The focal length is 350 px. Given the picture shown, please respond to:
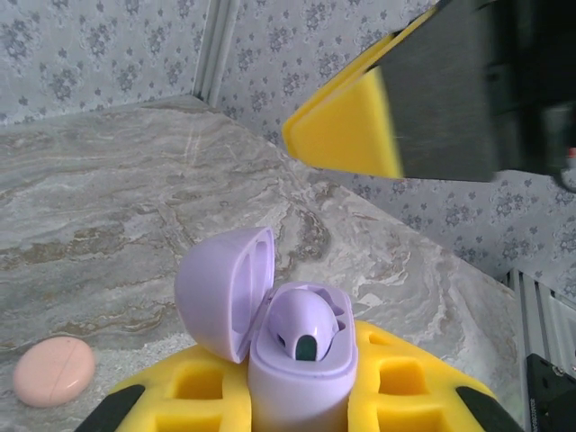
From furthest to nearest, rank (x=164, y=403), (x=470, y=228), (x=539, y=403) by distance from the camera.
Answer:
(x=470, y=228) > (x=539, y=403) > (x=164, y=403)

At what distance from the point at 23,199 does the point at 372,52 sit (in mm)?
401

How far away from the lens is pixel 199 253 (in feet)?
0.225

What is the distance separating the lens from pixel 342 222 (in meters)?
0.563

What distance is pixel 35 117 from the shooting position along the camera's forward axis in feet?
1.686

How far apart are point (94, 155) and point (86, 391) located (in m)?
0.326

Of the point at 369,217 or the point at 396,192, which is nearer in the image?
the point at 369,217

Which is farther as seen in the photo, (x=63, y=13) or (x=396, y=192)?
(x=396, y=192)

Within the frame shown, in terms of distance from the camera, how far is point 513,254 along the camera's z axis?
2.091 feet

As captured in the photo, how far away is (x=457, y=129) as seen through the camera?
111mm

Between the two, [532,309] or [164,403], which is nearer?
[164,403]

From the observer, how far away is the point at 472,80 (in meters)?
0.104

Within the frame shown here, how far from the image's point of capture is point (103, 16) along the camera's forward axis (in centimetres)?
52.4

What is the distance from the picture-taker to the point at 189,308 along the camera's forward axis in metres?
0.062

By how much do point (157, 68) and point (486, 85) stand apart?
0.685 metres

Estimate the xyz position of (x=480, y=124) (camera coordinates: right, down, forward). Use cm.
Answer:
(5.9, -2.9, 11.0)

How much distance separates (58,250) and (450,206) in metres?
0.613

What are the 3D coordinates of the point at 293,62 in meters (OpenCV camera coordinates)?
(0.003, -0.303, 0.692)

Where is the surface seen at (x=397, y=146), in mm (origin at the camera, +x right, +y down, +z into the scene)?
(34, -22, 113)

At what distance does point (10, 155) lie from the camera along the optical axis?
42.1 cm

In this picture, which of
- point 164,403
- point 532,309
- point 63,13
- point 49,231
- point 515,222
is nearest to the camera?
point 164,403

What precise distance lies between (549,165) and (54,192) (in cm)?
45.8
